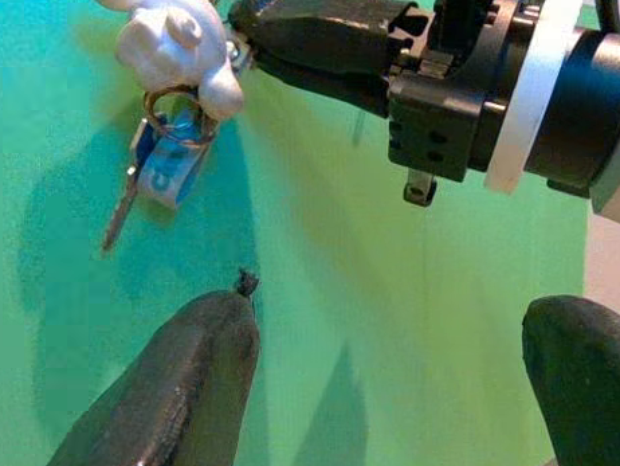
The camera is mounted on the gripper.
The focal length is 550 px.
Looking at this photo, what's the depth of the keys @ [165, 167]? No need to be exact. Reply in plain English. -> The keys @ [165, 167] sit about 18 cm away.
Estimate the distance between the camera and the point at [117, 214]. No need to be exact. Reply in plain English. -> It's about 19 cm away.
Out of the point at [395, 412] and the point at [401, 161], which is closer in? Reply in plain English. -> That's the point at [401, 161].
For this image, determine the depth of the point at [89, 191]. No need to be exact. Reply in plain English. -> Somewhere near 19 cm.
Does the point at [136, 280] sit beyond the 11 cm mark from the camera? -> Yep
